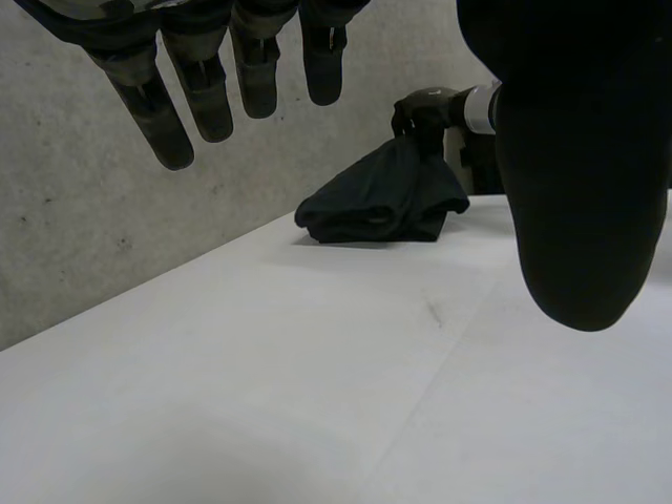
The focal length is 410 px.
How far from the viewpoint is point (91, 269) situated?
620mm

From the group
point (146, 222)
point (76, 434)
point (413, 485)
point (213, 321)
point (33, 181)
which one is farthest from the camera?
point (146, 222)

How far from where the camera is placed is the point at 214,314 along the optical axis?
1.610ft

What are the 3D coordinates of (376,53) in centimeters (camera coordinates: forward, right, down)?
(122.3, 11.7, -60.4)

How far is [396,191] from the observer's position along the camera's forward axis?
58.5cm

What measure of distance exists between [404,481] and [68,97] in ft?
2.149

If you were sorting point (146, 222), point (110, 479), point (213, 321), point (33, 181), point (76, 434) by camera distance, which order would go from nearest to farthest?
point (110, 479), point (76, 434), point (213, 321), point (33, 181), point (146, 222)

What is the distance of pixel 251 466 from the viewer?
25.8 centimetres

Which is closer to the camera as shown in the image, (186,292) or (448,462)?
(448,462)

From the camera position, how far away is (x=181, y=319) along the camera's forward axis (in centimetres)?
49.5

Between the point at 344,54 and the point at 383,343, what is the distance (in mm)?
966

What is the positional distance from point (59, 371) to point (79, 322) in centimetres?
14.8

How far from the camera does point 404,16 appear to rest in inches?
53.24

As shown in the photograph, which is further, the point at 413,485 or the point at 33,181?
the point at 33,181

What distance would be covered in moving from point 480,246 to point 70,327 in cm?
56.0

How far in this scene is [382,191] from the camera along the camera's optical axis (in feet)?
1.943

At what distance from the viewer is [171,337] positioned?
0.456 meters

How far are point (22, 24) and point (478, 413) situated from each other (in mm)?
704

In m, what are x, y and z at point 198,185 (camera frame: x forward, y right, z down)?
(0.762, -0.256, -0.130)

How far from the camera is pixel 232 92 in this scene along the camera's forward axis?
81.0cm

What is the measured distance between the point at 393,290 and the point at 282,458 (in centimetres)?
23.6

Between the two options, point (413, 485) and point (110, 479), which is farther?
point (110, 479)

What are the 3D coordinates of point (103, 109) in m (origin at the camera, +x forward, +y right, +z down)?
(0.622, -0.356, -0.222)
